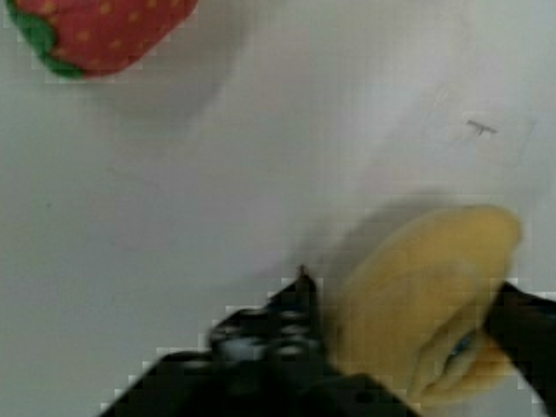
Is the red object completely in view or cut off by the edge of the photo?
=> It is cut off by the top edge of the photo.
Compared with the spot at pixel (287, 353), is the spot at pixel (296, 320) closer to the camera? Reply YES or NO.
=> NO.
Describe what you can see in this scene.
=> A soft-looking yellow object sits between dark gripper fingers at the lower right, over a pale surface. A red toy strawberry with yellow spots and a green top is at the upper left. There is also a small dark mark on the surface toward the upper right.
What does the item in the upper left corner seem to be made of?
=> Soft fabric
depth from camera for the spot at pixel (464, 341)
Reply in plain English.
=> The depth is 155 mm.
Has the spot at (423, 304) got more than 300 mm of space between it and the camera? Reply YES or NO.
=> NO.
